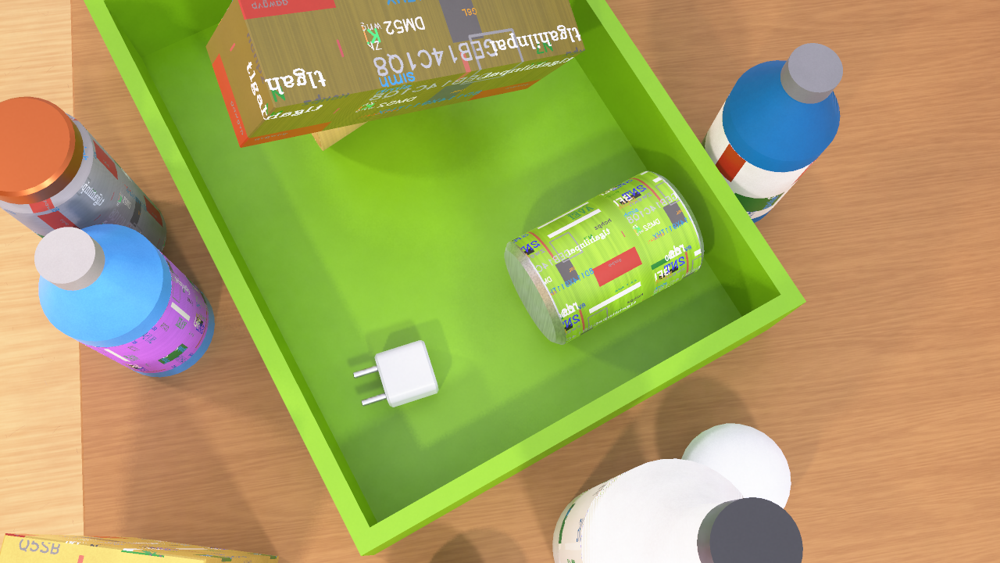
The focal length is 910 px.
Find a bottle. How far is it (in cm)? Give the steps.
Position in the image: (776, 125)
Endpoints: (735, 84), (816, 157)
Apparent span = √((816 - 735)² + (157 - 84)²) = 109 px
Actual span ≈ 6.4 cm
Depth = focal length × actual span / apparent span = 910 × 6.4 / 109 = 53.4 cm
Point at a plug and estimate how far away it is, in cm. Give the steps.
Position in the image: (402, 374)
Endpoints: (386, 351), (402, 403)
Apparent span = √((402 - 386)² + (403 - 351)²) = 54 px
Actual span ≈ 3.5 cm
Depth = focal length × actual span / apparent span = 910 × 3.5 / 54 = 59.0 cm
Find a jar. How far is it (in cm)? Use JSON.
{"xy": [66, 175], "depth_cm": 48.1}
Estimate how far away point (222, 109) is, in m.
0.65
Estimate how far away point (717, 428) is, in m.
0.56
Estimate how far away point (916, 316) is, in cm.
63.0
